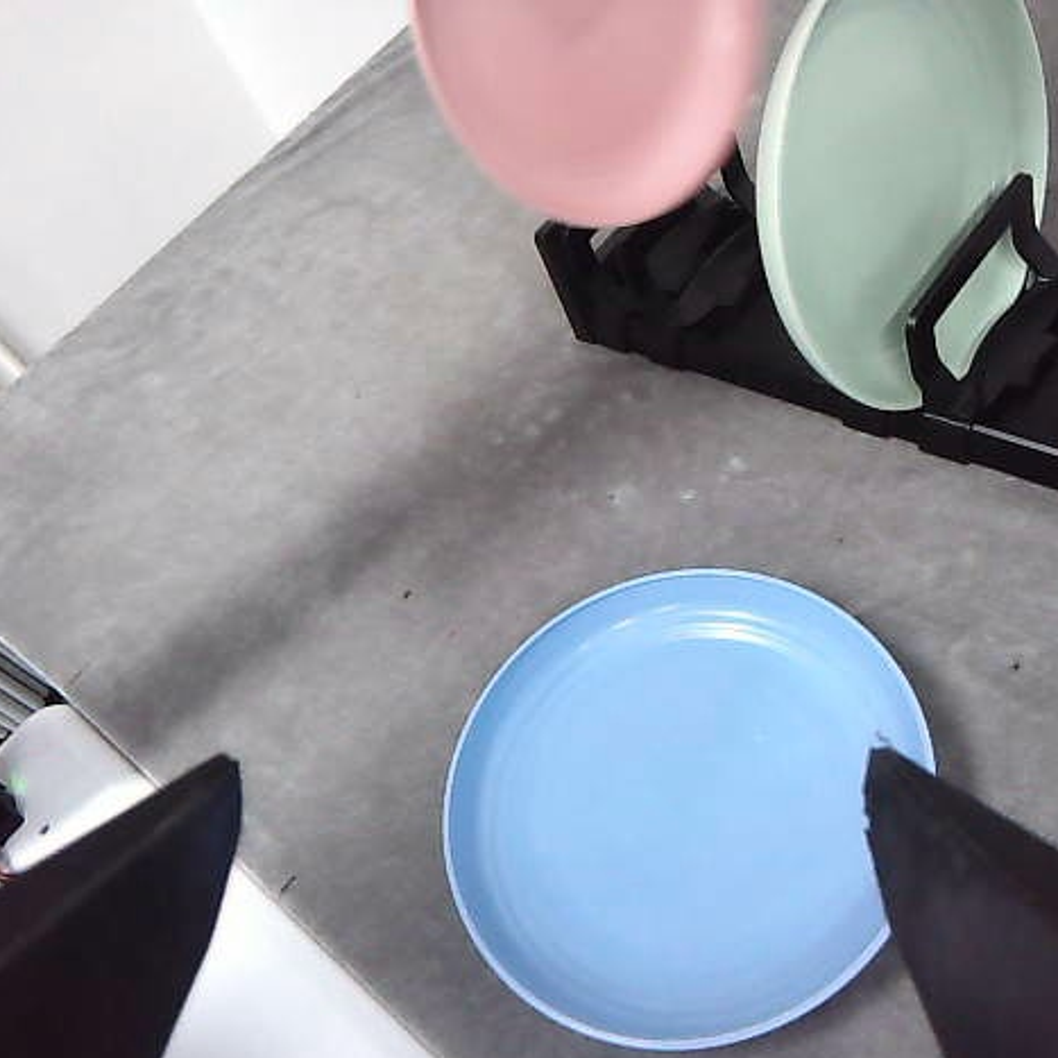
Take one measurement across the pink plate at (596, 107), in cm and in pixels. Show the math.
True size ≈ 11.6 cm
Edges: (445, 113), (741, 113)
Size in the image = 741 − 445 = 296 px
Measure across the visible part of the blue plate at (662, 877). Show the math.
True size ≈ 19.9 cm
Edges: (617, 1044), (743, 573)
Size in the image = √((743 − 617)² + (1044 − 573)²) = 488 px
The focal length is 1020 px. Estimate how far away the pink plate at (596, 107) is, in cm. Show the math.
Distance = focal length × true size ÷ size in the image = 1020 × 11.6 ÷ 296 = 40.0 cm
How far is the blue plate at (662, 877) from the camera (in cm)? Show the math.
Distance = focal length × true size ÷ size in the image = 1020 × 19.9 ÷ 488 = 41.6 cm
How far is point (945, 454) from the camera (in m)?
0.48
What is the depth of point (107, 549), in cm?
66.8
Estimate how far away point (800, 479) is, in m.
0.51
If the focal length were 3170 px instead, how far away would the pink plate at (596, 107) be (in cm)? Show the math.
Distance = focal length × true size ÷ size in the image = 3170 × 11.6 ÷ 296 = 124.2 cm
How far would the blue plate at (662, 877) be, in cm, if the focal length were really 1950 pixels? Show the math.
Distance = focal length × true size ÷ size in the image = 1950 × 19.9 ÷ 488 = 79.5 cm
